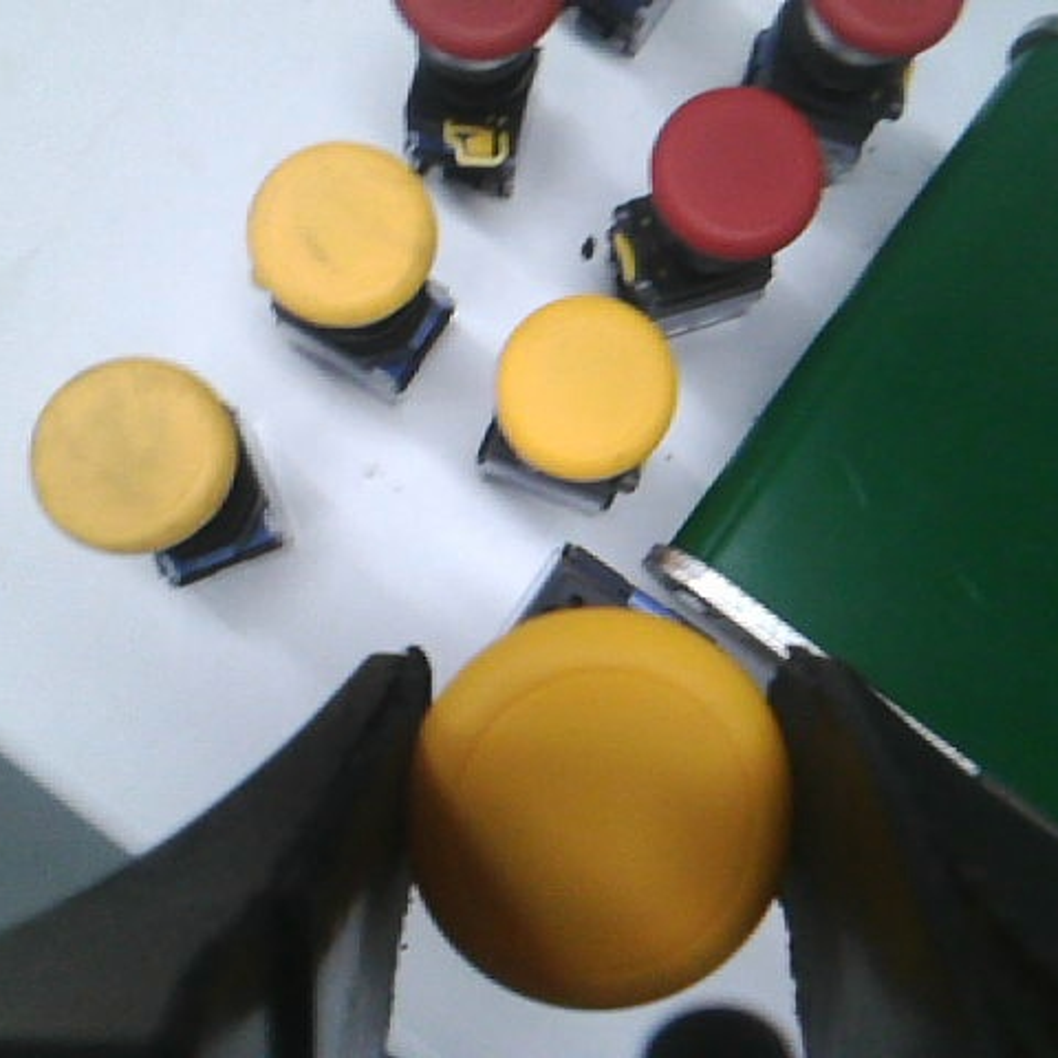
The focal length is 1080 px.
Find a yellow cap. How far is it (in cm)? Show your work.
Pixel: (602, 772)
Edges: (600, 609), (600, 1008)
Size in pixels = 1008 - 609 = 399 px
True size ~ 3.8 cm
Depth = focal length * true size / size in pixels = 1080 * 3.8 / 399 = 10.3 cm
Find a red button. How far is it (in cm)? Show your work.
Pixel: (739, 166)
Edges: (651, 175), (823, 175)
Size in pixels = 823 - 651 = 172 px
True size ~ 3.7 cm
Depth = focal length * true size / size in pixels = 1080 * 3.7 / 172 = 23.2 cm
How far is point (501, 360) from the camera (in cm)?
22.3
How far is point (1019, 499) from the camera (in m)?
0.235
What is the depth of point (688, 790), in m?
0.106
